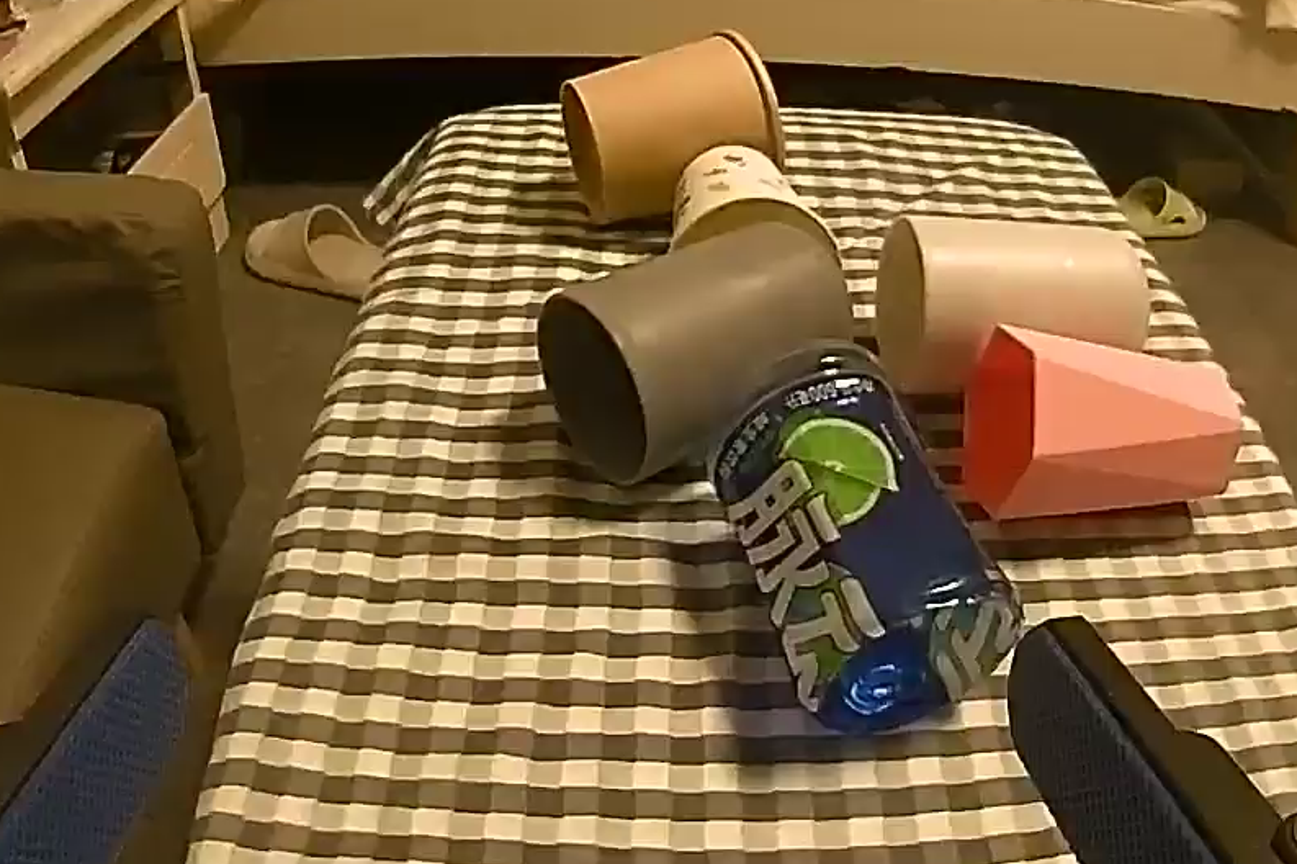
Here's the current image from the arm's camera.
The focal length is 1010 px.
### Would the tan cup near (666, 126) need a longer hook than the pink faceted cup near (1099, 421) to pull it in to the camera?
yes

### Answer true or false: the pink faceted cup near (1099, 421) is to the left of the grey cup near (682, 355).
false

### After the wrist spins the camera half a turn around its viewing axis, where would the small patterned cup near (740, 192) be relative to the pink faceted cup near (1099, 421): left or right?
right

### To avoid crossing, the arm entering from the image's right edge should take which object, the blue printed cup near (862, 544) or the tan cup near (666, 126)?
the blue printed cup

